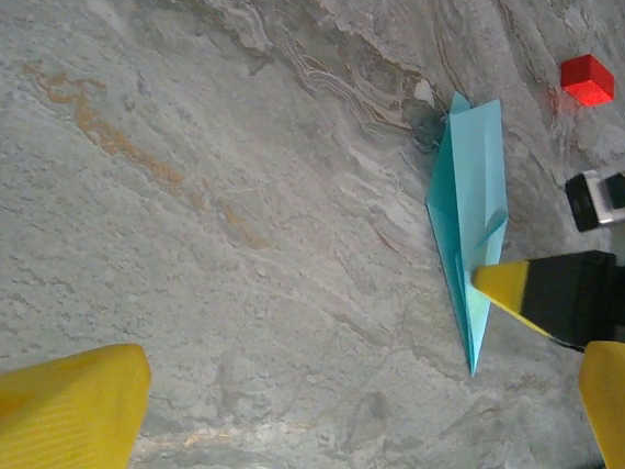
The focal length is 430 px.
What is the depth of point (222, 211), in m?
0.210
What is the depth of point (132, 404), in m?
0.088
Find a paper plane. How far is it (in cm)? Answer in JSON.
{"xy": [472, 185], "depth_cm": 31.1}
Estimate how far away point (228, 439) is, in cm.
20.5
